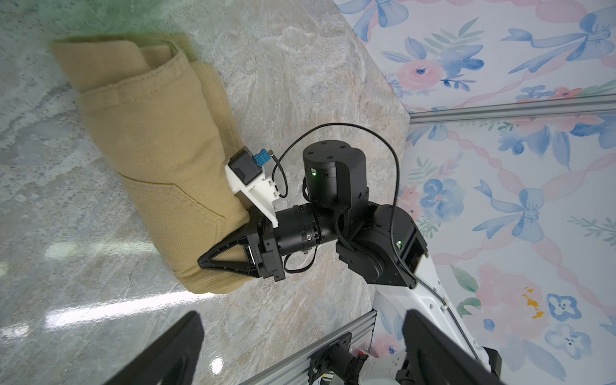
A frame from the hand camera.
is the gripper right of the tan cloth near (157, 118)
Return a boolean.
True
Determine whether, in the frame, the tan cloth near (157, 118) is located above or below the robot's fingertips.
Above.
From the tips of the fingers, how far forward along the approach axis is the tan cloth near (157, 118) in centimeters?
11.6 cm forward.
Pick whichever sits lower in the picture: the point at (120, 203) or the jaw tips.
The jaw tips.
